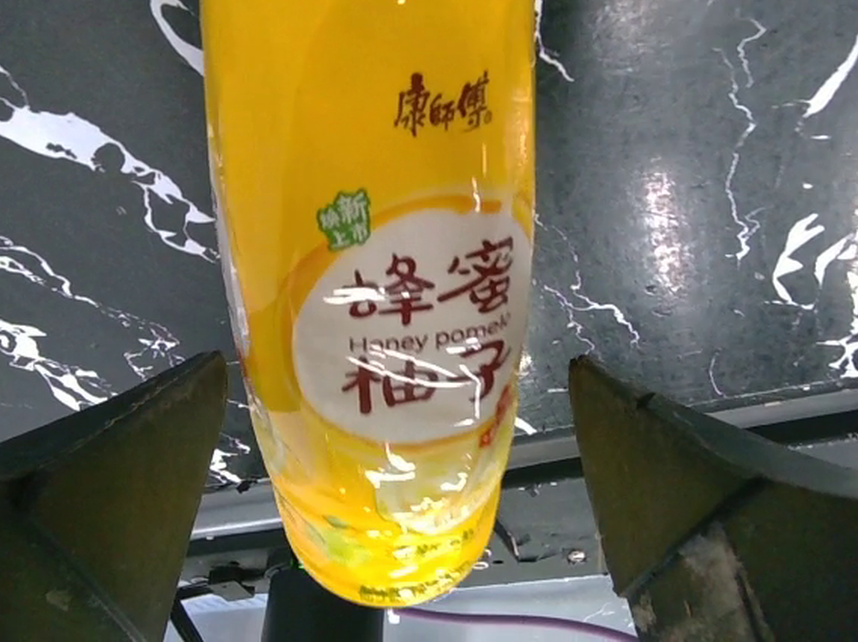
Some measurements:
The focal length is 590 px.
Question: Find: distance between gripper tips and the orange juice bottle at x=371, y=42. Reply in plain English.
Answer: The gap between the jaw tips and the orange juice bottle at x=371, y=42 is about 8.7 cm.

